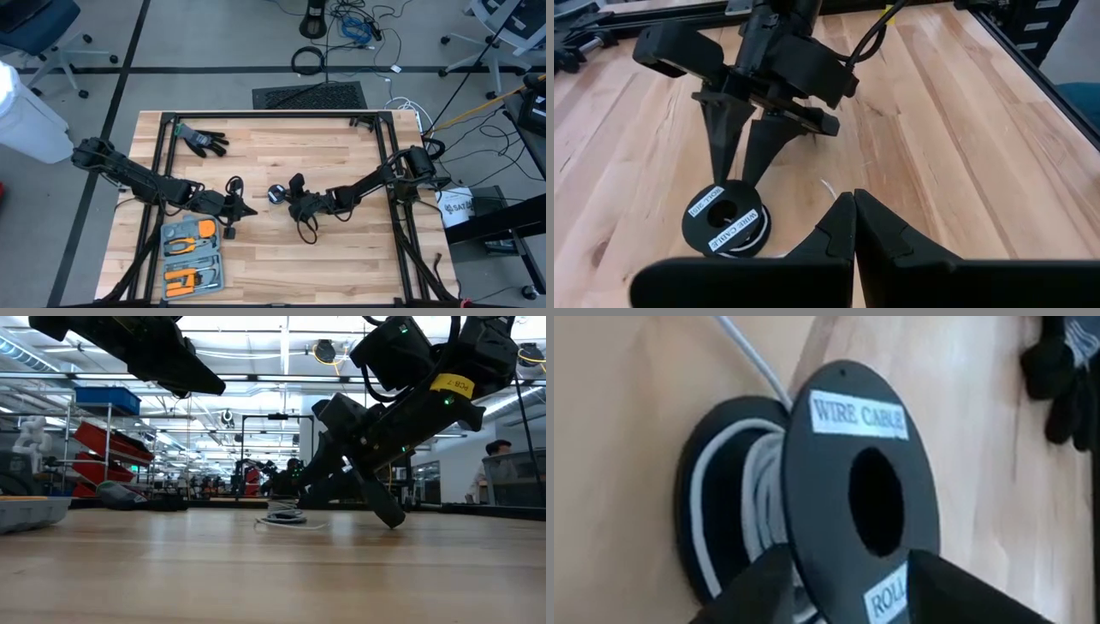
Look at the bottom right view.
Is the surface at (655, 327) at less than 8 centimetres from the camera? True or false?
False.
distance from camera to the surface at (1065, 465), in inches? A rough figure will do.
About 16 inches.
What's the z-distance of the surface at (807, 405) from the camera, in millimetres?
About 107 millimetres.
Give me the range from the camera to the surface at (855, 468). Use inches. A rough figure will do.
About 5 inches.
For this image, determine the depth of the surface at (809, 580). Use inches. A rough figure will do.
About 4 inches.
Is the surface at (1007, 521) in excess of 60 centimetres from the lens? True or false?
False.
